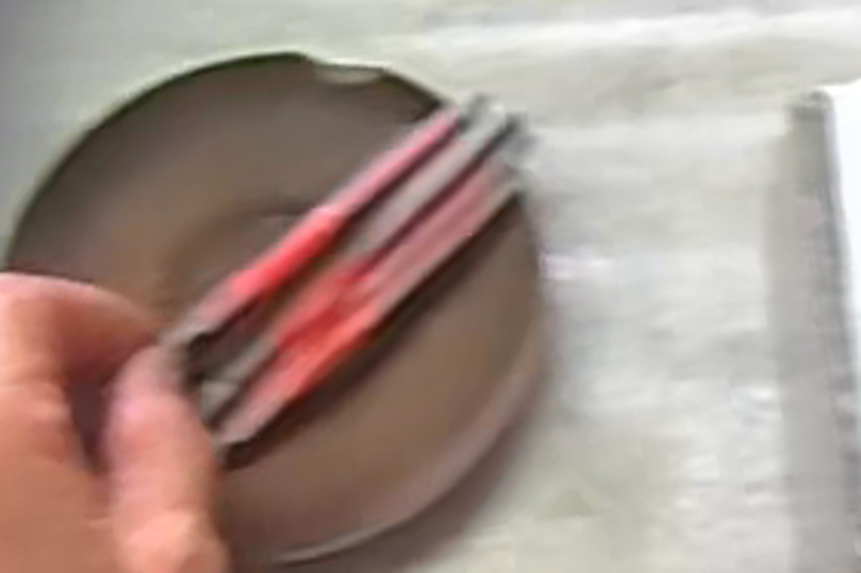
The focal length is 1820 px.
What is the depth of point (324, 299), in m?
0.380
